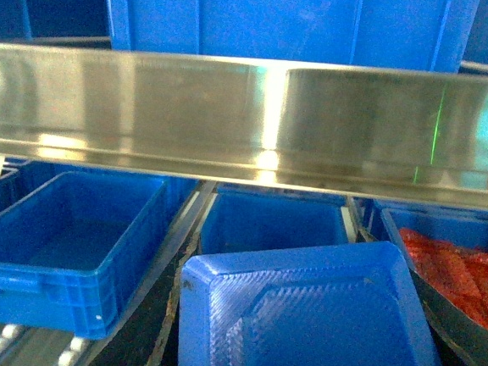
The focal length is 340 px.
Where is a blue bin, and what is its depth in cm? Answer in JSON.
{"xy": [379, 13], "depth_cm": 27.3}
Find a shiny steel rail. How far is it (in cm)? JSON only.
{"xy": [402, 135], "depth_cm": 25.3}
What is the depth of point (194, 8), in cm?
29.0
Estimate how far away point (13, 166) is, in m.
0.974
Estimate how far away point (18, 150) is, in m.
0.310
